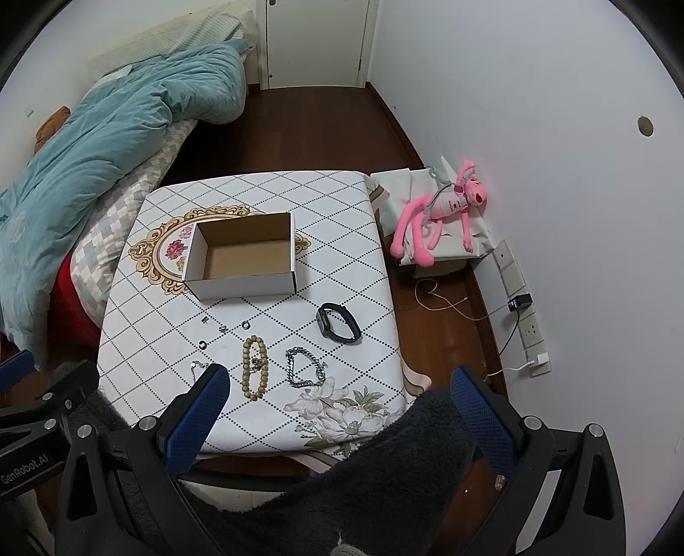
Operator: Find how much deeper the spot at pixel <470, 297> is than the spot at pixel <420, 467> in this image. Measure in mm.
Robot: 681 millimeters
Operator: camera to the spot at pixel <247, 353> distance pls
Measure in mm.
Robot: 377 millimeters
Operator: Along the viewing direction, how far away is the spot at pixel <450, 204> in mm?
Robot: 817 millimeters
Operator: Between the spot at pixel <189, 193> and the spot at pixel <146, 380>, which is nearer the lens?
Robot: The spot at pixel <146, 380>
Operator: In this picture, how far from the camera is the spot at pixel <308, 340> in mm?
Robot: 399 millimeters
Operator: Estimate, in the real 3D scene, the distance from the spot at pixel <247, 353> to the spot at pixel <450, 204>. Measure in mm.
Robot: 784 millimeters
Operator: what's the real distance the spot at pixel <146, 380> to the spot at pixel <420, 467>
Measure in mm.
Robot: 434 millimeters
